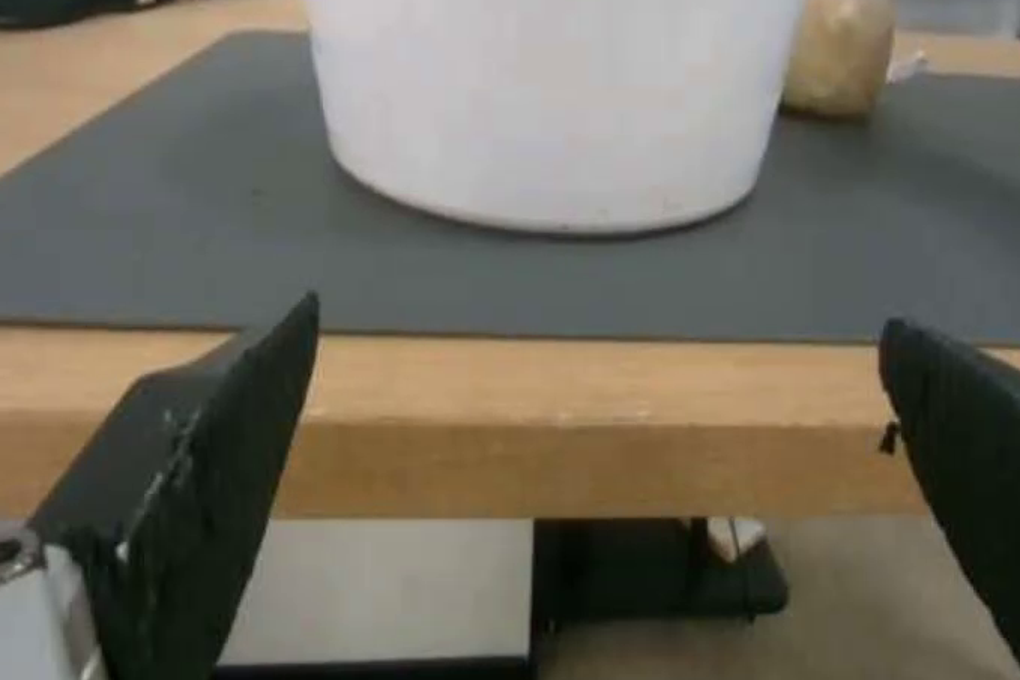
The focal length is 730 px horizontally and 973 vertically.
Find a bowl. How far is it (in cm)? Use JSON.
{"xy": [556, 36], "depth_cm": 24.0}
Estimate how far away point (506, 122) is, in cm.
25.6
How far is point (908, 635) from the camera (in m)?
1.24
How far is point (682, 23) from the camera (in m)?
0.25
